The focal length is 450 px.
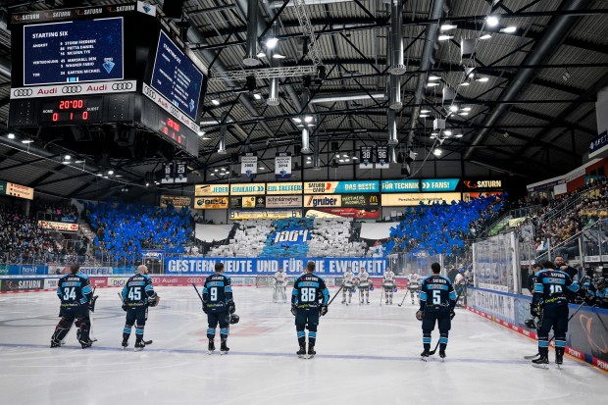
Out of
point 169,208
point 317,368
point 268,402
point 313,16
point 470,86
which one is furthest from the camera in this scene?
point 169,208

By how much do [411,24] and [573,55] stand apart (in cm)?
780

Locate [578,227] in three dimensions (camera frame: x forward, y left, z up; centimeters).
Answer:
(1532, -943, -84)

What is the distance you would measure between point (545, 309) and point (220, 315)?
19.3 ft

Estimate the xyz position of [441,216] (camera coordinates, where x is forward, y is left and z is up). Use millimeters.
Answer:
(32750, -10132, -1010)

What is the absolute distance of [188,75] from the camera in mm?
9609

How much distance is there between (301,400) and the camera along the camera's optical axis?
18.0ft

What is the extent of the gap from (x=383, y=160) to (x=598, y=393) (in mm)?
20210

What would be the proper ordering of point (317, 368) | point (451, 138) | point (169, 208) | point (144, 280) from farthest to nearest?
1. point (169, 208)
2. point (451, 138)
3. point (144, 280)
4. point (317, 368)

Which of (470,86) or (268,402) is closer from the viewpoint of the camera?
(268,402)

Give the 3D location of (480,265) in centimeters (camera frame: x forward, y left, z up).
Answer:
(1642, -649, -231)

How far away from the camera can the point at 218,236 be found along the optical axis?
44.4 metres

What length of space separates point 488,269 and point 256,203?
1214 inches

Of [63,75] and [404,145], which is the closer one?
[63,75]

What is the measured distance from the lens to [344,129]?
3681 centimetres

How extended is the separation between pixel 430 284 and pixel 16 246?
31950mm

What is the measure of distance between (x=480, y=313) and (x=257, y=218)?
30.1 metres

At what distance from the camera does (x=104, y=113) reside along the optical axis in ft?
25.8

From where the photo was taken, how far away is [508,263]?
1281 centimetres

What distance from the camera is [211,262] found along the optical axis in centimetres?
3284

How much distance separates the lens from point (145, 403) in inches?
209

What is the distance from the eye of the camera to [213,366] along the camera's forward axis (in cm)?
745
